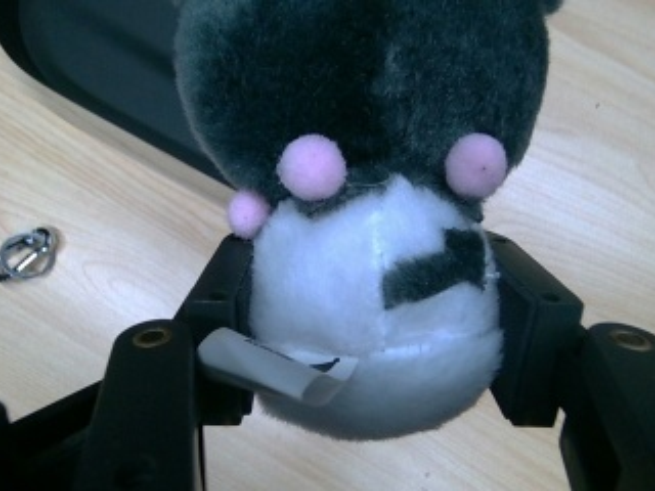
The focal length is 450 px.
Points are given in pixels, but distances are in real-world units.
The vector from the point at 213,181 to the point at 23,39 has a length of 16.7cm.
A straight line from the point at 615,107 to the point at 277,424 would be 29.5cm long.
In camera coordinates, the point at 277,424 has a depth of 28.2cm.
The estimated depth of the point at 50,354 from the camera is 29.3cm.
From the viewpoint of this photo, the point at 615,107 is 28.1cm away.
The straight-line distance between the point at 608,62 and the point at 50,60 is 37.0cm.
